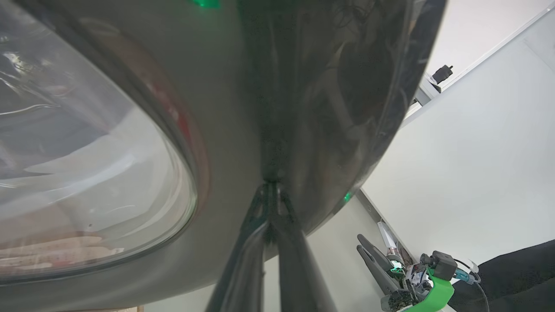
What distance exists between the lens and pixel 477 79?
1007 mm

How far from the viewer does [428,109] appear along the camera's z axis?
116.2 centimetres

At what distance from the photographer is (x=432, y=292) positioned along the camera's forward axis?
0.28m

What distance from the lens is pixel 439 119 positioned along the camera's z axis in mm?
1134

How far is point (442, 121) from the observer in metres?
1.12

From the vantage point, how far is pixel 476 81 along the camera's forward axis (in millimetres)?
1012
